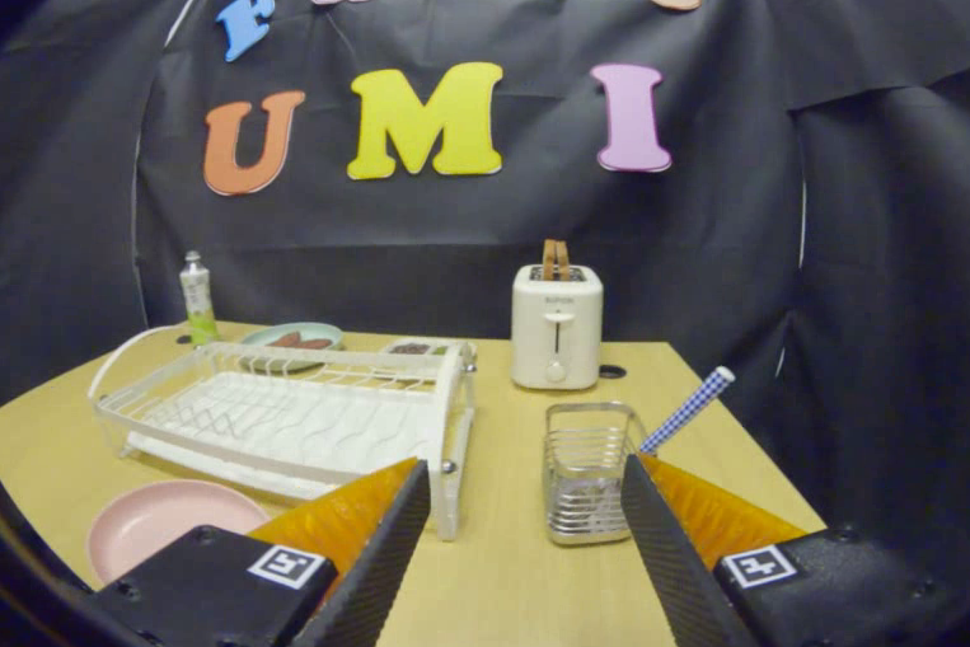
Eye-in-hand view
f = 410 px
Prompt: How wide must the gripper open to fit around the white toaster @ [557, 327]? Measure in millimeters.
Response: Somewhere near 113 millimeters.

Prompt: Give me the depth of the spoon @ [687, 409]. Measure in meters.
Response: Its depth is about 0.223 meters.

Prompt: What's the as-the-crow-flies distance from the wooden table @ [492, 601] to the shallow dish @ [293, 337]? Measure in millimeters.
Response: My estimate is 667 millimeters.

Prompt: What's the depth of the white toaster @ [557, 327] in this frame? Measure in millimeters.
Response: I'd estimate 504 millimeters.

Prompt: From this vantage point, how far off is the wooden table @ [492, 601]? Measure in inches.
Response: About 7.7 inches.

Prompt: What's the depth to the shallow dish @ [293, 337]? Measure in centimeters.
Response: 68.4 centimeters or so.

